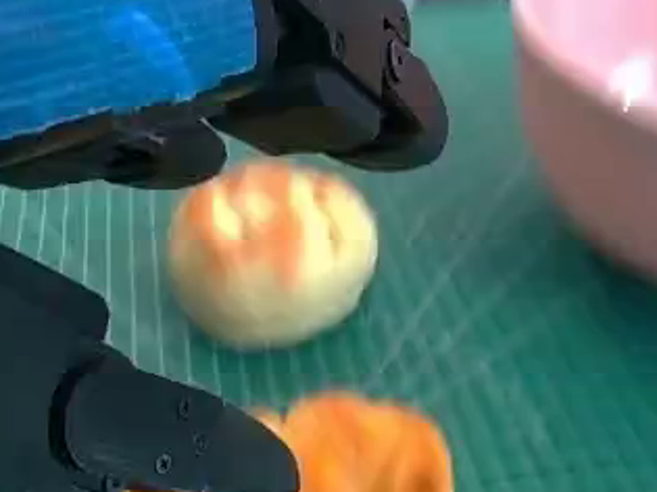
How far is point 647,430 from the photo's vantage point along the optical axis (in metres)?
0.28

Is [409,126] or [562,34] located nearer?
[409,126]

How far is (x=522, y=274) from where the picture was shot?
34.7 centimetres

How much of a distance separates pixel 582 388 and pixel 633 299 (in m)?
0.06

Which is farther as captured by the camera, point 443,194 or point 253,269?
point 443,194

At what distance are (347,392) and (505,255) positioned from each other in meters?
0.11

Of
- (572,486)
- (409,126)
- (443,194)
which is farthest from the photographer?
(443,194)

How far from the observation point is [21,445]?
8.8 centimetres

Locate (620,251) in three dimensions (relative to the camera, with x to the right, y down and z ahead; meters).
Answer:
(0.107, 0.002, 0.308)

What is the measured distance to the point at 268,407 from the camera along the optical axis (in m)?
0.28

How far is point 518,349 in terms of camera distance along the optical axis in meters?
0.31

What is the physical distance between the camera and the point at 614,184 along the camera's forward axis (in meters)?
0.28

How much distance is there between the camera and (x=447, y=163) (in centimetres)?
40.8

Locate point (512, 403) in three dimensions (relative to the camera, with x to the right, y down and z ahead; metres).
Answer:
(0.065, 0.056, 0.291)

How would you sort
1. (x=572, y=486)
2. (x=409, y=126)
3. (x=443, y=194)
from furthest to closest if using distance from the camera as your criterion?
(x=443, y=194)
(x=572, y=486)
(x=409, y=126)

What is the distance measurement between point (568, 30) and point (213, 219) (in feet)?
0.58

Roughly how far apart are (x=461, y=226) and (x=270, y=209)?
111 mm

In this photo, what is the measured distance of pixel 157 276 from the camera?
33.0cm

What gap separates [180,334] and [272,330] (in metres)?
0.04

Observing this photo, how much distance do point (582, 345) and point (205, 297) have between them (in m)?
0.14

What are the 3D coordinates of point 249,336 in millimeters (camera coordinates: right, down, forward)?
(-29, 33, 292)

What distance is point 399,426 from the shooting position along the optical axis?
0.21 metres

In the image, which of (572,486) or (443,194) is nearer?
(572,486)
